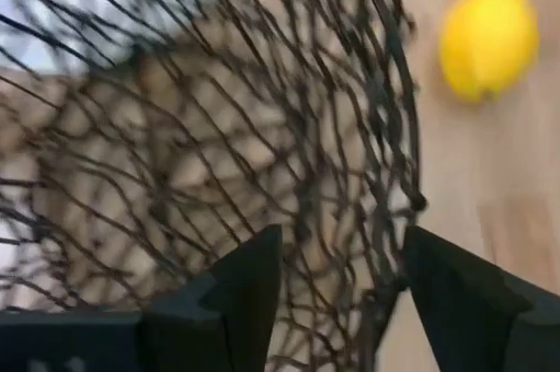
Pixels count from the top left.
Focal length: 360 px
gripper nearer the basket located at (189,111) vs the lemon located at (488,43): The lemon.
